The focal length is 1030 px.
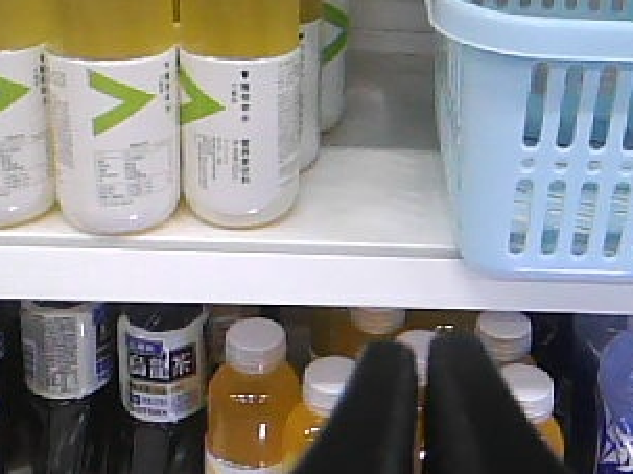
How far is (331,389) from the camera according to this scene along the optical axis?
646mm

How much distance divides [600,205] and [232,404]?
297 mm

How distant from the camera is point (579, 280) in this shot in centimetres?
55.0

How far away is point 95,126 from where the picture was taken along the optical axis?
21.10 inches

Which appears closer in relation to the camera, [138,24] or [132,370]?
[138,24]

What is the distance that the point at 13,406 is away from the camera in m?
0.79

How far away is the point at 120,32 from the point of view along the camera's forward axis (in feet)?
1.70

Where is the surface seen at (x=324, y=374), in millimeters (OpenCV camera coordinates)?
(6, 86, 655)

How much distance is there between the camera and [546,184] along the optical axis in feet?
1.65

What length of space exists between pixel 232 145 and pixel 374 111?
0.699 ft

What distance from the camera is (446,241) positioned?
57.7 cm

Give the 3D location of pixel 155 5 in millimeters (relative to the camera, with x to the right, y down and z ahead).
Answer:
(-81, -117, 523)

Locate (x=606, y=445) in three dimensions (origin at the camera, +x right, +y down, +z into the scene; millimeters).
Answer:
(204, 147, 724)

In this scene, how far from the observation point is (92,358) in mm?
760

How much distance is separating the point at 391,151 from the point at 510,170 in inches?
7.55

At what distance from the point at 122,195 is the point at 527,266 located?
21.6cm

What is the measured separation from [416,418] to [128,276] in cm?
48.7

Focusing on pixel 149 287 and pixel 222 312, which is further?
pixel 222 312

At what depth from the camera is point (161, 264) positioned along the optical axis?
1.867 feet

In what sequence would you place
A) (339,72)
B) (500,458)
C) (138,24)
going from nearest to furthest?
(500,458) < (138,24) < (339,72)

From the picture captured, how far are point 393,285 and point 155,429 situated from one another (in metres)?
0.26

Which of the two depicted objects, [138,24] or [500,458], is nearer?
[500,458]

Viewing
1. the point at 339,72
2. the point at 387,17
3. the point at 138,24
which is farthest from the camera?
the point at 387,17
